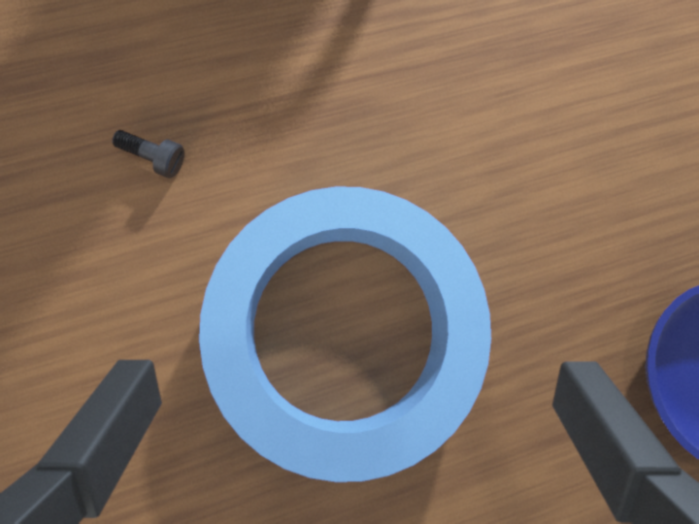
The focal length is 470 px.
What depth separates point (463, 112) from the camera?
0.220 meters

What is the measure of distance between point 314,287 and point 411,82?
4.19 inches

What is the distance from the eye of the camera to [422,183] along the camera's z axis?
21.3cm

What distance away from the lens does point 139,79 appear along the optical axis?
0.688ft

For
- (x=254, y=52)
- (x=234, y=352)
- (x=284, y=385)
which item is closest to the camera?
(x=234, y=352)

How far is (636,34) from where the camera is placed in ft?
0.769

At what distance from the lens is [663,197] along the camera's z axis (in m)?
0.221

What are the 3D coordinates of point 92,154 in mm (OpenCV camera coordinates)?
(-111, -46, 202)

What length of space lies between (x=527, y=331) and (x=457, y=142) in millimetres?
91

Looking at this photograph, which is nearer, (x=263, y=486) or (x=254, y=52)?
(x=263, y=486)

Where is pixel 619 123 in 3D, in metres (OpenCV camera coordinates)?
(0.130, -0.067, 0.226)

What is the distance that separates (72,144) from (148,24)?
0.065 m

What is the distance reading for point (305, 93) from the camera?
0.215 m

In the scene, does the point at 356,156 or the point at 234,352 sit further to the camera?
the point at 356,156

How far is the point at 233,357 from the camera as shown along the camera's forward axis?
0.559ft

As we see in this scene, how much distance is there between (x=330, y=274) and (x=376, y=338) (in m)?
0.034

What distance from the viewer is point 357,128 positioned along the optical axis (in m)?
0.214
